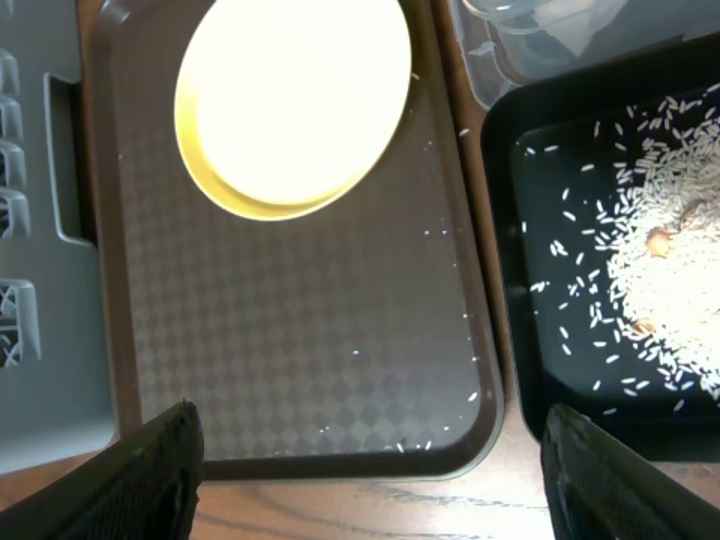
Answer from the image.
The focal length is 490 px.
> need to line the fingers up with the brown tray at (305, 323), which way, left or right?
left
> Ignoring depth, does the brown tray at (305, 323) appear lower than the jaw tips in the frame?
no
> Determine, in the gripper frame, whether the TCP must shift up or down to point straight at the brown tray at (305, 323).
down
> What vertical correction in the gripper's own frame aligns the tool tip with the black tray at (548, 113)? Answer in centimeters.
up: 3.8 cm
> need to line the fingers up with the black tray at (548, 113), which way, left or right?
right
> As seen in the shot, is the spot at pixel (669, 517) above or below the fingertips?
below
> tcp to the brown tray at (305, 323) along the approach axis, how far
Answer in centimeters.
about 21.3 cm
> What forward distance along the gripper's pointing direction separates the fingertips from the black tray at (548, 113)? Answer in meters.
about 0.204 m
